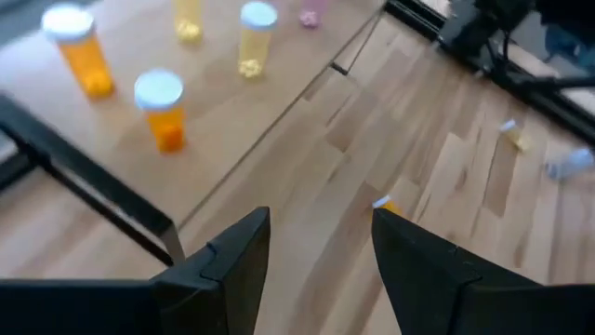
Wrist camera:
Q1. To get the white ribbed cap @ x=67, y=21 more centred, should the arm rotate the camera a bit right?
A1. No

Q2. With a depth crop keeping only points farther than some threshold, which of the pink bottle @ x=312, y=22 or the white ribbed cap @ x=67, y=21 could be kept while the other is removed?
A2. The pink bottle

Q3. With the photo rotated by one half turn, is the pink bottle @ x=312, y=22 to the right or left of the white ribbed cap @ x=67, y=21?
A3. Left

